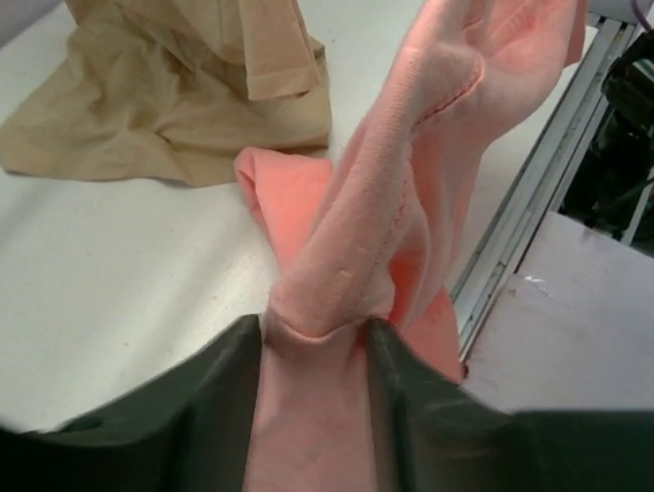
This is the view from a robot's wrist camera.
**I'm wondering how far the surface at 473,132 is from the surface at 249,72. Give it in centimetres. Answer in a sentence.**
The 3D distance between the surface at 249,72 and the surface at 473,132 comes to 35.3 centimeters.

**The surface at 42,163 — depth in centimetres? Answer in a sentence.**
The scene depth at the surface at 42,163 is 62.9 centimeters.

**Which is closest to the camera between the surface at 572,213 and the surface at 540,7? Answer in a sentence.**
Out of the surface at 572,213 and the surface at 540,7, closest to the camera is the surface at 540,7.

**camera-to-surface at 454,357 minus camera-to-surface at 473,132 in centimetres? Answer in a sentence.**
The extra depth of the surface at 454,357 over the surface at 473,132 is 29.3 centimeters.

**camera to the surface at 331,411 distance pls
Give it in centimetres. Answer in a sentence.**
The surface at 331,411 sits 17.2 centimeters from the camera.

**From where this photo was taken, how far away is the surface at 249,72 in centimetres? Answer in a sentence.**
From where the picture was taken, the surface at 249,72 is about 49.5 centimeters away.

